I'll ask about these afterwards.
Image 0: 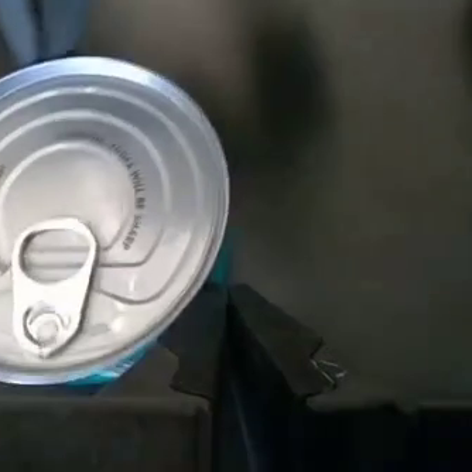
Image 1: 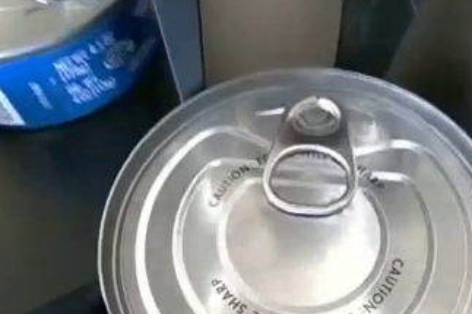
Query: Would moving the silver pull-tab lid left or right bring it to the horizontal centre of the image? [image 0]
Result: right
